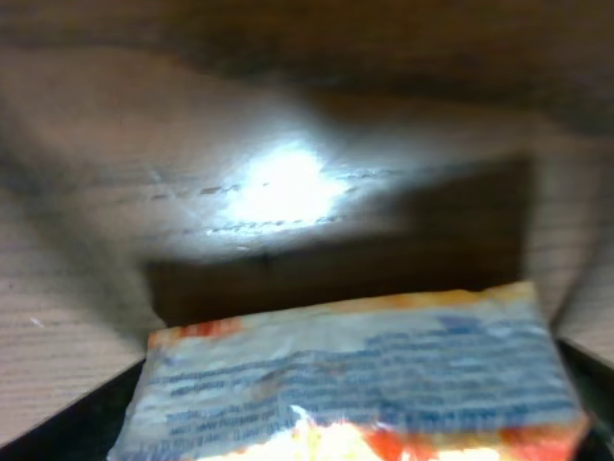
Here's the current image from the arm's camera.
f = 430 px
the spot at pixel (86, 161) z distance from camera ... 67 millimetres
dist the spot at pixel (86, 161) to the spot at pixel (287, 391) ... 46 millimetres
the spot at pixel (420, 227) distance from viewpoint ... 72 millimetres
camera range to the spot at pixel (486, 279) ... 80 millimetres
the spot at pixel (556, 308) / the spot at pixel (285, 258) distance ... 58 millimetres
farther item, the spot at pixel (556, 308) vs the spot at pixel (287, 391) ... the spot at pixel (556, 308)
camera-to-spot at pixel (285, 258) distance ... 77 millimetres
